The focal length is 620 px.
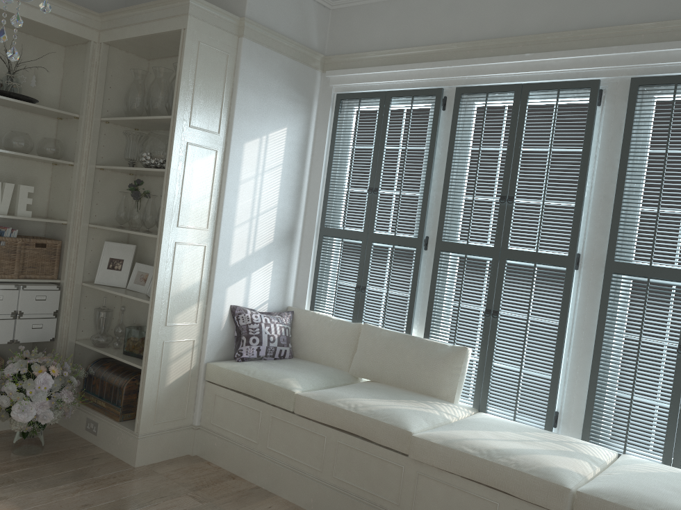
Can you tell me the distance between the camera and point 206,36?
373 centimetres

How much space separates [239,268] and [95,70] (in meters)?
1.68

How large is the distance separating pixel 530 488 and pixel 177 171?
2.56 m

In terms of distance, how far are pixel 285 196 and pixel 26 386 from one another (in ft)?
6.59

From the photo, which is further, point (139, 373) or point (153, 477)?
point (139, 373)

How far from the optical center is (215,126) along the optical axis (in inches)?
152

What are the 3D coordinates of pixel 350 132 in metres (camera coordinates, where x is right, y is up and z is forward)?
(0.07, 0.88, 4.41)

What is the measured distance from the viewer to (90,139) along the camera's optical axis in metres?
4.20

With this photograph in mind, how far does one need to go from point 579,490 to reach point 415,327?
1.61m

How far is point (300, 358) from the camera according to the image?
4310mm

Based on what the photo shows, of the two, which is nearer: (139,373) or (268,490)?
(268,490)

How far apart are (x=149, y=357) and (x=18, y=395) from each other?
0.72 m

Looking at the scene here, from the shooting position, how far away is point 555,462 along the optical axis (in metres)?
2.74

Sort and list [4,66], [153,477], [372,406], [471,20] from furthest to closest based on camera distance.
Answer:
1. [4,66]
2. [471,20]
3. [153,477]
4. [372,406]

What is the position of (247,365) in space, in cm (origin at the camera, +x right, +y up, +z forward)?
(-59, -70, 391)

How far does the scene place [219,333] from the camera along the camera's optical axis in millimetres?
4051

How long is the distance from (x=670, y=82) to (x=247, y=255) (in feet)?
8.77

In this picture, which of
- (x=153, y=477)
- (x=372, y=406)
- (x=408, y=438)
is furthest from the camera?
(x=153, y=477)

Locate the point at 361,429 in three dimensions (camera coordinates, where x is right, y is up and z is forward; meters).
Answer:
(0.11, -0.91, 3.22)

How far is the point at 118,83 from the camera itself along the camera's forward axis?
4323mm

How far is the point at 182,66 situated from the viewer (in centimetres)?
362

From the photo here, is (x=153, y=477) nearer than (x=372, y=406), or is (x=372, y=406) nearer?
(x=372, y=406)

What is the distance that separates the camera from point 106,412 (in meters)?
3.94
